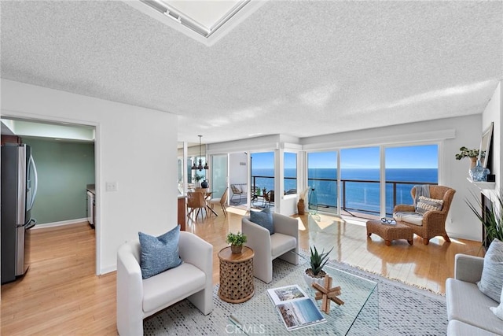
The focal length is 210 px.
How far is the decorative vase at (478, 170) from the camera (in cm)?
259.4
